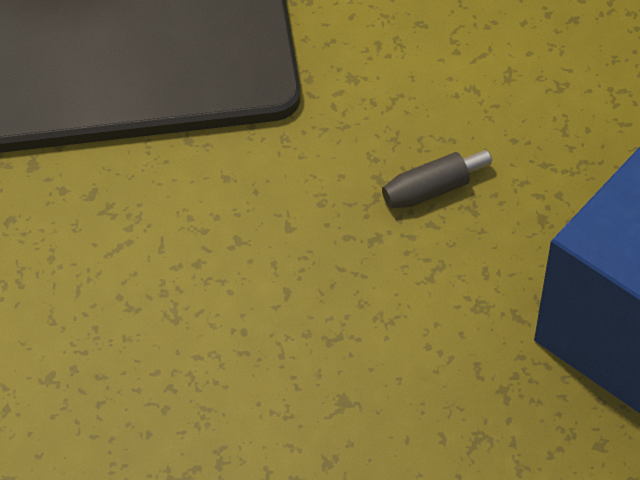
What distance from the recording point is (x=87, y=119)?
616 mm

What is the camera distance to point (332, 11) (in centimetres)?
65.4

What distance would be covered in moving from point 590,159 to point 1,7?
0.722ft

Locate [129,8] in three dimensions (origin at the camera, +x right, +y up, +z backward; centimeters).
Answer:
(-6.9, 8.4, -64.5)

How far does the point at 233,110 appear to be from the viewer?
0.62 meters

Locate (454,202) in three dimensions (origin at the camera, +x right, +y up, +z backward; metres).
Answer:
(0.046, 0.013, -0.605)

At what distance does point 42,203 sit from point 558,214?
6.94 inches

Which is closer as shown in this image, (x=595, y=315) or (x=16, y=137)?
(x=595, y=315)

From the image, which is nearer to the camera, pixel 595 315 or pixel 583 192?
pixel 595 315

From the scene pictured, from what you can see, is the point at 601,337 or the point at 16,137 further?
the point at 16,137

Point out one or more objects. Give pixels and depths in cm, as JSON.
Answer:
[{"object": "plug", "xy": [433, 179], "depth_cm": 59.7}]

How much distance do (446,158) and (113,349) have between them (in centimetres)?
13.0

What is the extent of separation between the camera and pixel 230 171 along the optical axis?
0.61 metres

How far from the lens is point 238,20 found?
641 millimetres

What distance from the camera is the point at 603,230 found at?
0.53 meters

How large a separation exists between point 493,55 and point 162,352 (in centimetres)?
16.8

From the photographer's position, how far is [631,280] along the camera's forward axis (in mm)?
516

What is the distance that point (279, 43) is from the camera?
635 mm
